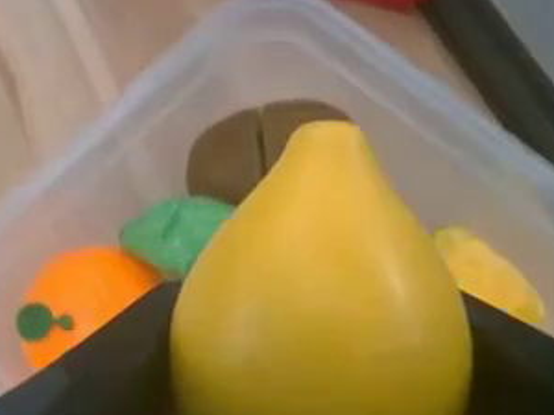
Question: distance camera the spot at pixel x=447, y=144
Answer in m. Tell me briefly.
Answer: Seen from the camera, the spot at pixel x=447, y=144 lies at a depth of 0.214 metres.

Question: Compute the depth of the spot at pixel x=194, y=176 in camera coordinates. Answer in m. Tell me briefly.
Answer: The depth of the spot at pixel x=194, y=176 is 0.218 metres.

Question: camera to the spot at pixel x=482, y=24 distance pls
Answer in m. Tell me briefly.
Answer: Along the camera's viewing axis, the spot at pixel x=482, y=24 is 0.279 metres out.

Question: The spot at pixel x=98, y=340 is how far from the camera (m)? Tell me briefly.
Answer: In camera coordinates, the spot at pixel x=98, y=340 has a depth of 0.078 metres.

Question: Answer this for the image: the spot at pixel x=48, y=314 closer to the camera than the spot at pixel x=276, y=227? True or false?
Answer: False

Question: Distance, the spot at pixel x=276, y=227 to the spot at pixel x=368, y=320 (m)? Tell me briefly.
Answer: Straight-line distance, the spot at pixel x=276, y=227 to the spot at pixel x=368, y=320: 0.017 metres.

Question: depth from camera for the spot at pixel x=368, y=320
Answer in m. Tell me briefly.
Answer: From the viewpoint of this photo, the spot at pixel x=368, y=320 is 0.076 metres away.

